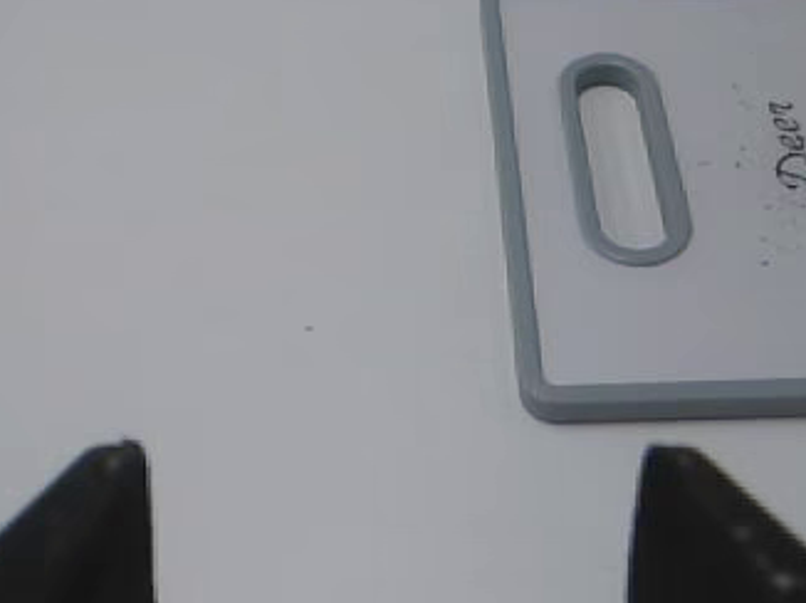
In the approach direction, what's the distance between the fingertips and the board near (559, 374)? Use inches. About 10.2in
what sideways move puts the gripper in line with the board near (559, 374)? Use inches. 2.4in to the right
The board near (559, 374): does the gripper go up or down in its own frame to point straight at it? Down
